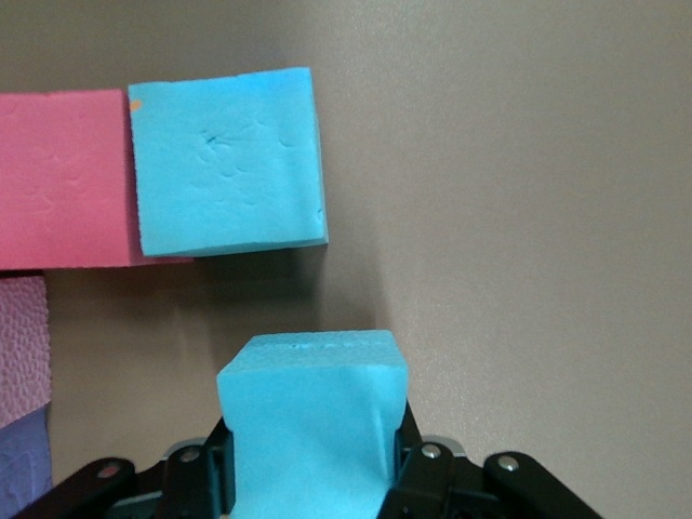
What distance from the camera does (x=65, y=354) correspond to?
0.641 feet

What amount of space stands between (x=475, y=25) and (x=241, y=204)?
0.492 ft

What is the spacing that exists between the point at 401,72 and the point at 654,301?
0.545 feet

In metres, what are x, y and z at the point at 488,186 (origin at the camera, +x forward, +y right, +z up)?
(0.201, 0.067, 0.036)

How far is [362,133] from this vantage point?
20.0 centimetres

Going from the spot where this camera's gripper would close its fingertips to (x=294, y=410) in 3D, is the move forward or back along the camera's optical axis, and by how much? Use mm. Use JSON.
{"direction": "back", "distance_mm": 38}

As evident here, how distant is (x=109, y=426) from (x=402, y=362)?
15.2cm

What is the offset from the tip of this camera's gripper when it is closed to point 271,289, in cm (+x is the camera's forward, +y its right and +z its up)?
(3.4, -2.5, 4.6)

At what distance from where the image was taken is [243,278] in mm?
198

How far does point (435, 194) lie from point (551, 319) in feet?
0.273

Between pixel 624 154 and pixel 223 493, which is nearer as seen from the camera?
pixel 223 493

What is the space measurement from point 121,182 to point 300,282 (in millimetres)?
88

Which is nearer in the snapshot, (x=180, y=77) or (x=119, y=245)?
(x=119, y=245)

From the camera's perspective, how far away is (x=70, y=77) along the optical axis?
19.7 cm

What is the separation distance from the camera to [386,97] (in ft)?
0.657

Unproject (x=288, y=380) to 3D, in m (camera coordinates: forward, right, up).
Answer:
(0.125, -0.018, -0.035)

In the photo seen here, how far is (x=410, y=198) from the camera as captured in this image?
0.200 metres

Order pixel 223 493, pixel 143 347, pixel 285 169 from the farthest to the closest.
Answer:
pixel 143 347 > pixel 285 169 > pixel 223 493

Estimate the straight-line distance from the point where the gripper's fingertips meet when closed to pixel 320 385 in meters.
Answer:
0.045

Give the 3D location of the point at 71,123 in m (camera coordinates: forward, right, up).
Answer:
(0.136, -0.091, 0.045)

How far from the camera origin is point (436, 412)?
200 mm

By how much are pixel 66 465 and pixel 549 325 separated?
0.785 ft

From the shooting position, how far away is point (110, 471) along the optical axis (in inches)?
4.11

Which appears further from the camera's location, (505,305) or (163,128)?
(505,305)

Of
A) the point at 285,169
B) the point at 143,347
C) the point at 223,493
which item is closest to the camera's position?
the point at 223,493

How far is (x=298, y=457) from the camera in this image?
12.6 centimetres

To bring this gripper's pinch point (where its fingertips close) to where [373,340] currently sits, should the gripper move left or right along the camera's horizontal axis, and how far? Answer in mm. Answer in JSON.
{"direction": "right", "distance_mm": 20}
